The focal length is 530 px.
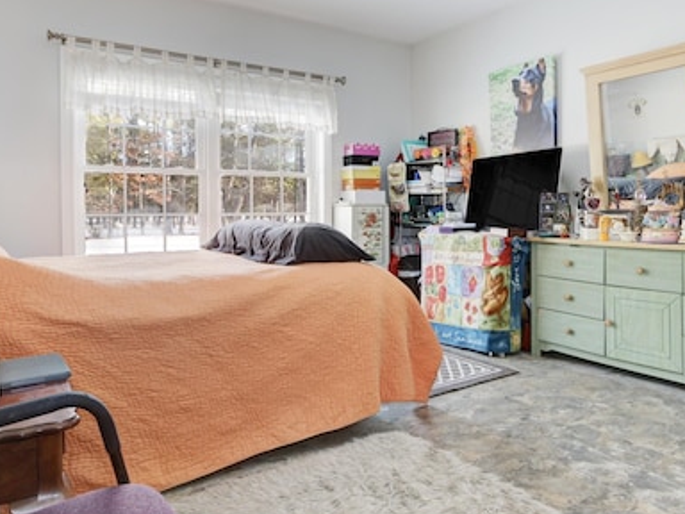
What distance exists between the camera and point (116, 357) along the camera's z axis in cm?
186

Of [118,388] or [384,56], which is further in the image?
[384,56]

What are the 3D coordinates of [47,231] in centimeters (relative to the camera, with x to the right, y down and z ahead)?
(-201, -19, 373)

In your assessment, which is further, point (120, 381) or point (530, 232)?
point (530, 232)

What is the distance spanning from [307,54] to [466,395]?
319 centimetres

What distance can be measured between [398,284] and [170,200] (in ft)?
7.70

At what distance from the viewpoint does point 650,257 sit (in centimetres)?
301

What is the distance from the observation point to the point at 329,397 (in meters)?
2.31

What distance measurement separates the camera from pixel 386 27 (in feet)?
15.5

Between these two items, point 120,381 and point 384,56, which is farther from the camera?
point 384,56

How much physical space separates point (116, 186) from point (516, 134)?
310cm

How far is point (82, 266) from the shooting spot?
2495 millimetres

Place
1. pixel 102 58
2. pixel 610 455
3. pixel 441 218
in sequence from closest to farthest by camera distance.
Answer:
pixel 610 455 → pixel 102 58 → pixel 441 218

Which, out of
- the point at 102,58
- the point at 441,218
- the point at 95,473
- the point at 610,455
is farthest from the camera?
the point at 441,218

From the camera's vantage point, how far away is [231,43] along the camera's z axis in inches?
167

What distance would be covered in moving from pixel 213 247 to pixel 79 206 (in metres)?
1.11

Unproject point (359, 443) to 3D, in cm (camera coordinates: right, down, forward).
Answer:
(8, 80, 234)

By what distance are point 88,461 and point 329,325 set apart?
3.25 feet

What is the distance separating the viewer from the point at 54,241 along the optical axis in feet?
12.3

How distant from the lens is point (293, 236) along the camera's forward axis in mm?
2534

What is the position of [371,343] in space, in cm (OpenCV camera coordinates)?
(14, 38, 240)

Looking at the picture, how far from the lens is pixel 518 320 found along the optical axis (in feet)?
12.5

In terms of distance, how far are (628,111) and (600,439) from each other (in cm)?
215
